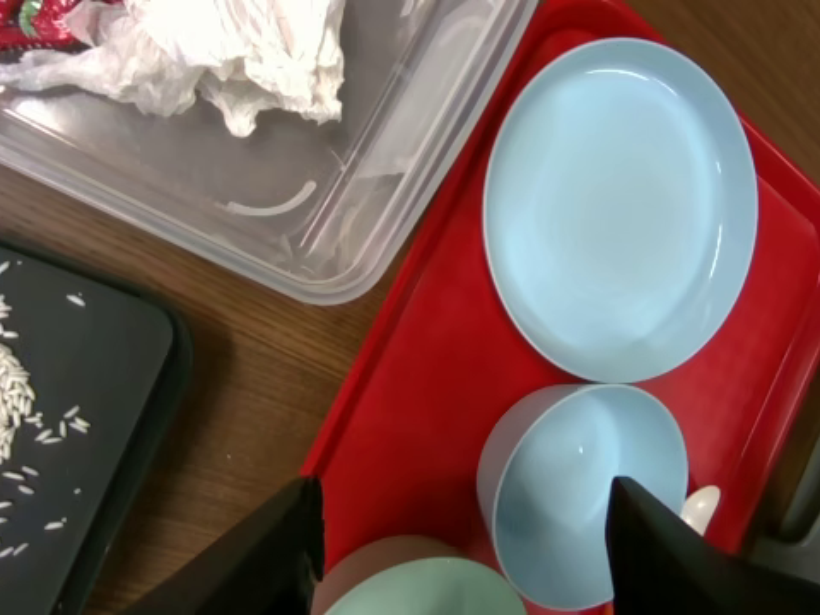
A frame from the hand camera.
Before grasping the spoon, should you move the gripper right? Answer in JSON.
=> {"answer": true}
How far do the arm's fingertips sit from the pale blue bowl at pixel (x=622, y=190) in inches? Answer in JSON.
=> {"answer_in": 10.2}
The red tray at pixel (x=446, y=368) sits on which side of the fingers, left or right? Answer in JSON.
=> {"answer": "left"}
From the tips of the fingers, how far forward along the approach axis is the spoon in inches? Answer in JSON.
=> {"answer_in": 7.7}
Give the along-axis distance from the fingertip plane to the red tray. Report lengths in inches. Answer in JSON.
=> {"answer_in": 6.9}
